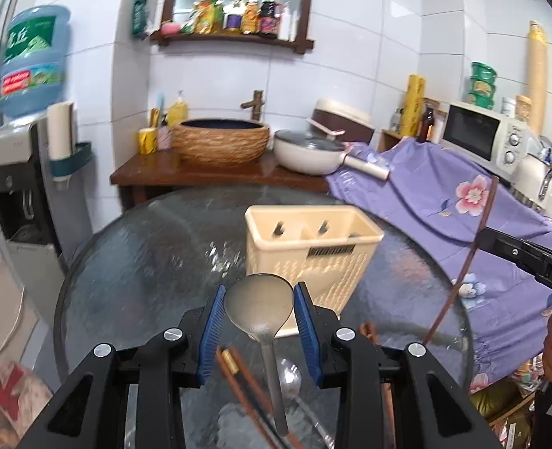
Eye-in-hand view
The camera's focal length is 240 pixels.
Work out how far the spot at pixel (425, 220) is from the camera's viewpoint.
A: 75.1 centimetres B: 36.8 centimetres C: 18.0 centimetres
A
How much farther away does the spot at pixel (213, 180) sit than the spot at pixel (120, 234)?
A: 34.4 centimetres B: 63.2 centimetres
A
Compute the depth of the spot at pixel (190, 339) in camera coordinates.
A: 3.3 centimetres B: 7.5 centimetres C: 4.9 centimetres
B
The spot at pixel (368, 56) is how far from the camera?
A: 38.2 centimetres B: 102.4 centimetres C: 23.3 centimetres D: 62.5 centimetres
B
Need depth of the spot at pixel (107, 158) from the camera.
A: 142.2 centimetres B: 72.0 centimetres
B
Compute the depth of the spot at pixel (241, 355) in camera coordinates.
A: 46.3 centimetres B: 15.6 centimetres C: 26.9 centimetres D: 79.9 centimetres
C
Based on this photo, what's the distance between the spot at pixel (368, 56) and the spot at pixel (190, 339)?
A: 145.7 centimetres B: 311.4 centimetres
A
